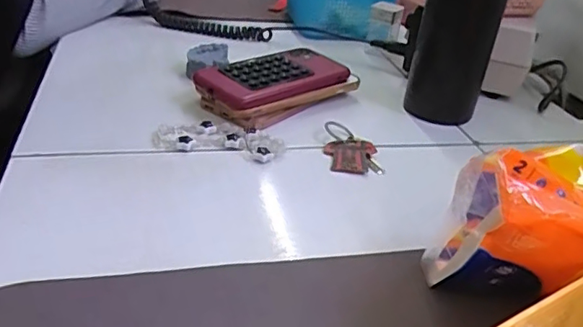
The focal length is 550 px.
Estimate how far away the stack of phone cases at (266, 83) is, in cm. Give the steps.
Endpoints: (201, 107), (355, 74)
Real size ≈ 15.7 cm
Size in the image = sqrt((355 - 201)^2 + (107 - 74)^2) = 157 px
Distance = focal length * real size / size in the image = 550 * 15.7 / 157 = 55.0 cm
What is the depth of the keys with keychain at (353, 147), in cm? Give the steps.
Endpoints: (322, 149), (377, 149)
Real size ≈ 4.7 cm
Size in the image = 377 - 322 = 55 px
Distance = focal length * real size / size in the image = 550 * 4.7 / 55 = 47.0 cm
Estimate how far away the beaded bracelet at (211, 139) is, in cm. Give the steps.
Endpoints: (155, 131), (285, 148)
Real size ≈ 11.2 cm
Size in the image = sqrt((285 - 155)^2 + (148 - 131)^2) = 131 px
Distance = focal length * real size / size in the image = 550 * 11.2 / 131 = 47.0 cm
